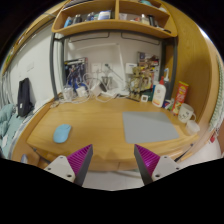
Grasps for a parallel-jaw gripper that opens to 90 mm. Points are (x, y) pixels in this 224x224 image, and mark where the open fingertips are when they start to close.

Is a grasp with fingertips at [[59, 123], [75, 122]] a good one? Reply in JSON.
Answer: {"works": false, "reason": "misses"}

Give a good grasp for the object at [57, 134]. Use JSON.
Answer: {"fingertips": [[53, 136], [70, 135]]}

